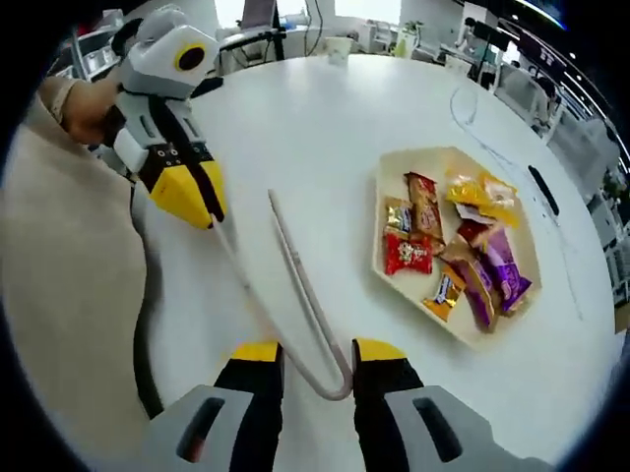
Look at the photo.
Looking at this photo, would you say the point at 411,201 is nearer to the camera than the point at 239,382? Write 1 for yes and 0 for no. 0
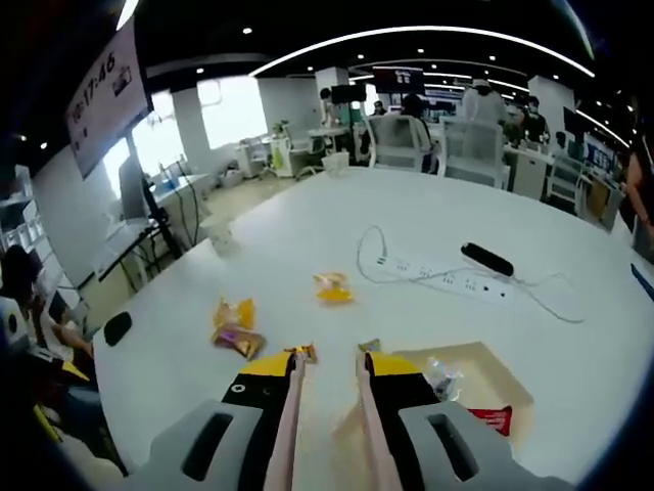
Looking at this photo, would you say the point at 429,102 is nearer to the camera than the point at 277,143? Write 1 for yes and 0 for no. 0
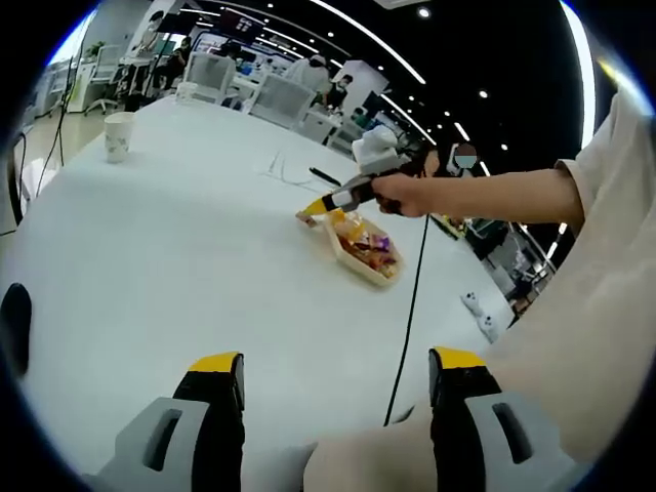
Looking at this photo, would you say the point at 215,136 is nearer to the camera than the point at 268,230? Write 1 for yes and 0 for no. 0
